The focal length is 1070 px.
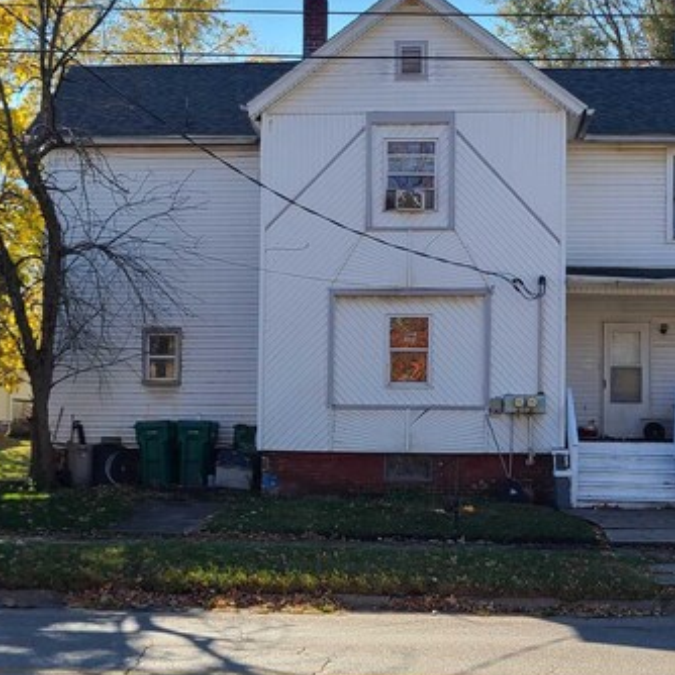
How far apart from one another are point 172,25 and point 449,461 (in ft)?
71.2

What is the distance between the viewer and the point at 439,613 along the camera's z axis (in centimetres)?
1031

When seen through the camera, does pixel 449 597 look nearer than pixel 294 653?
No

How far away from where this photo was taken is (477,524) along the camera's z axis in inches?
580

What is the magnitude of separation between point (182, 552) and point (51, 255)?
6.94 m

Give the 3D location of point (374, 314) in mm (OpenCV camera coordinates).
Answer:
(653, -396, 18792)

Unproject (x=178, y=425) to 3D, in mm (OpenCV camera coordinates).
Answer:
(-2951, 1642, 19834)

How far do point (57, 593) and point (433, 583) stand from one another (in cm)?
390

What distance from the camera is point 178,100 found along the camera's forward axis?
2257 cm

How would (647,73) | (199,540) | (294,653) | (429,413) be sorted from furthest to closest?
(647,73) → (429,413) → (199,540) → (294,653)

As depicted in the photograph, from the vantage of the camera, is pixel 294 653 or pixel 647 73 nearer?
pixel 294 653

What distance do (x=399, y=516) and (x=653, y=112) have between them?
10.6m

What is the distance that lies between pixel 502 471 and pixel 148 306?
7655mm

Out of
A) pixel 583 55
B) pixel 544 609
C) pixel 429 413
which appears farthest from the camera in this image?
pixel 583 55

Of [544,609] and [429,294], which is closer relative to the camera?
[544,609]

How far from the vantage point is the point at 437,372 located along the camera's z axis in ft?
61.1

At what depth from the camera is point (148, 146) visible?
69.5ft

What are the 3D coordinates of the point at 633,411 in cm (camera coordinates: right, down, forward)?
(566, 142, 2048)

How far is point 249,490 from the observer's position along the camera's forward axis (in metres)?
19.7

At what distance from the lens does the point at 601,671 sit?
299 inches

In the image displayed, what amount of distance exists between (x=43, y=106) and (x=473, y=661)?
12123 mm

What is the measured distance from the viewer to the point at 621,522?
15.7 m

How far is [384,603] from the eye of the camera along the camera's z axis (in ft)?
35.1
